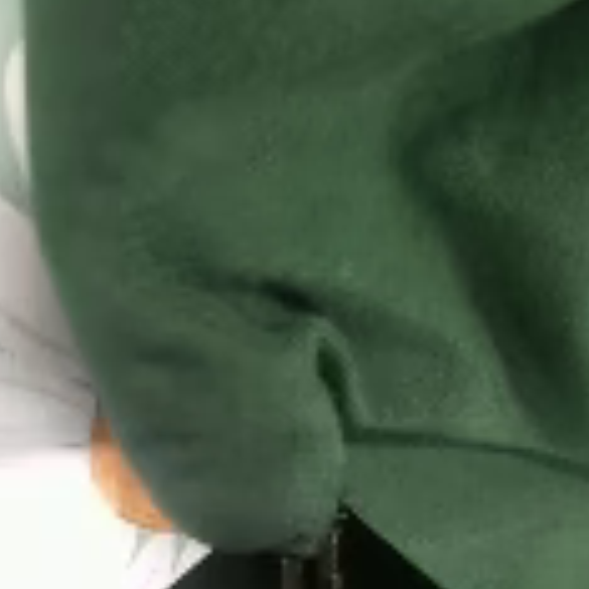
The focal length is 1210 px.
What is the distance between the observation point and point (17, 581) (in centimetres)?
16.8

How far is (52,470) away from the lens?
0.533 feet

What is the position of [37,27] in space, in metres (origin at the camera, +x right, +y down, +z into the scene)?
(-0.028, -0.029, 0.135)

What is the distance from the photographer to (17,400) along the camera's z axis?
154 millimetres

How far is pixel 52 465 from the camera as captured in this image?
162mm

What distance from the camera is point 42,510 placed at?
0.165 metres

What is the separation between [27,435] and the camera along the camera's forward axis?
15.8 centimetres

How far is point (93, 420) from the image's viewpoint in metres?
0.163

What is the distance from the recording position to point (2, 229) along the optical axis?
0.469 ft

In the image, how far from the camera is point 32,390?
0.155 metres
